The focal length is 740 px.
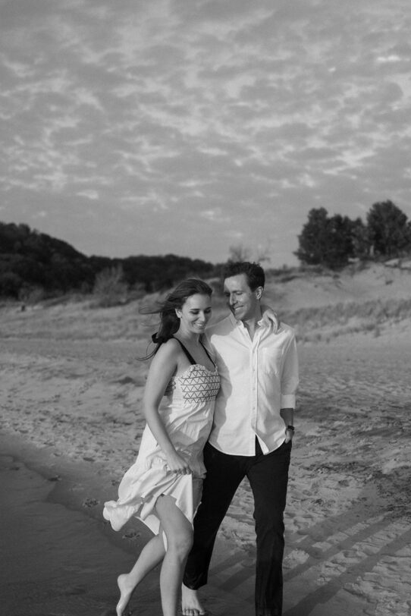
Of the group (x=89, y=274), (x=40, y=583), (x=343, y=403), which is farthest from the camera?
(x=89, y=274)

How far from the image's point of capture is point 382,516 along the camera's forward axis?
19.1 feet

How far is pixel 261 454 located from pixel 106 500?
319cm

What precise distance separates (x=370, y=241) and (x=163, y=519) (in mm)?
41143

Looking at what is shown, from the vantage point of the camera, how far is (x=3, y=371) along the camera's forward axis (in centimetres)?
1637

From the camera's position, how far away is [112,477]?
7.55 m

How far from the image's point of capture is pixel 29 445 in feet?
30.6

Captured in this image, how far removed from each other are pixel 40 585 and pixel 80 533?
107 cm

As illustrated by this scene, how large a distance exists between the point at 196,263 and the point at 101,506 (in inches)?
2320

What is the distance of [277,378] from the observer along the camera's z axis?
160 inches

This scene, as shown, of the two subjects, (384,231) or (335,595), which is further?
(384,231)

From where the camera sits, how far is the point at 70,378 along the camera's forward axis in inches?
550

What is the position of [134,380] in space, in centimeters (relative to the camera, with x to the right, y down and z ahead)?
(-121, 124, 1266)

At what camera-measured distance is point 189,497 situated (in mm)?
3937

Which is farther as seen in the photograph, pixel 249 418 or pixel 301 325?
pixel 301 325

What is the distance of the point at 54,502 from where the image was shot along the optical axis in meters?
6.79

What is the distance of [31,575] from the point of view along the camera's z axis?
16.4 feet

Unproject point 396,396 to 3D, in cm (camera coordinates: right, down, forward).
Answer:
(286, 133, 1106)

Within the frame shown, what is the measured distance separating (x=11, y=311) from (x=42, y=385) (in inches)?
1077

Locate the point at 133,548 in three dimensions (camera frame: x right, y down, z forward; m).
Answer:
(-0.54, 1.82, 5.57)

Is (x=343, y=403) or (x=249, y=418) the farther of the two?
(x=343, y=403)

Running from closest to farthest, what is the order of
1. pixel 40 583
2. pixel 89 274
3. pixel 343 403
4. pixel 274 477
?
pixel 274 477
pixel 40 583
pixel 343 403
pixel 89 274

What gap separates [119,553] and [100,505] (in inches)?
47.8
